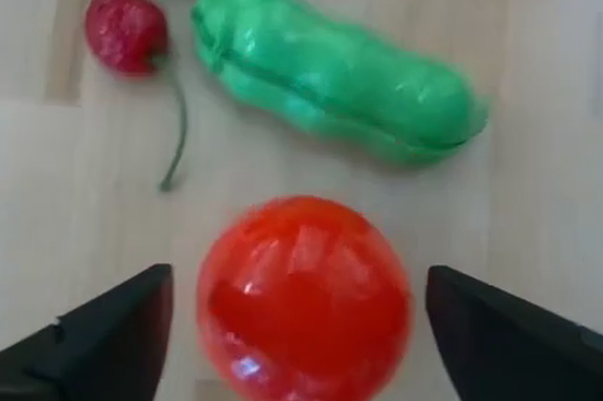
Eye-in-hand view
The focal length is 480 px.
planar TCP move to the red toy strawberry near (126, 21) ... left: 4.8 centimetres, then up: 5.8 centimetres
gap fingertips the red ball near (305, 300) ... 1.1 centimetres
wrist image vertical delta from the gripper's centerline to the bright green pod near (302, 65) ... up: 4.7 centimetres
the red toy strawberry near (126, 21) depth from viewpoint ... 13.3 centimetres
